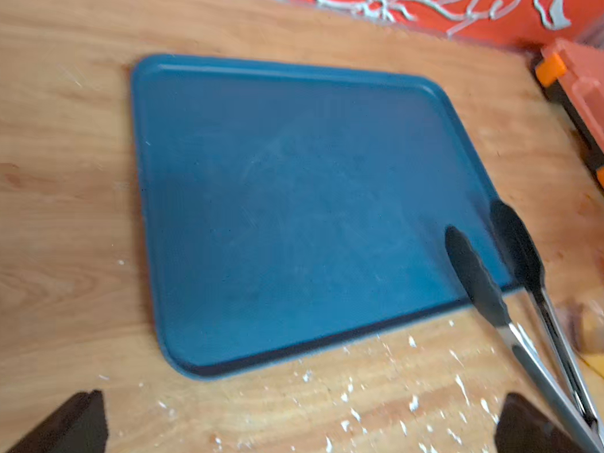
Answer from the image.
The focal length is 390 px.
hand lined up w/ the blue tray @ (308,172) to within 4.5 cm? Write 1 for yes and 0 for no. 0
If the gripper moves 50 cm in the direction it points, is it still short of the blue tray, or not? Write 1 for yes and 0 for no. 0
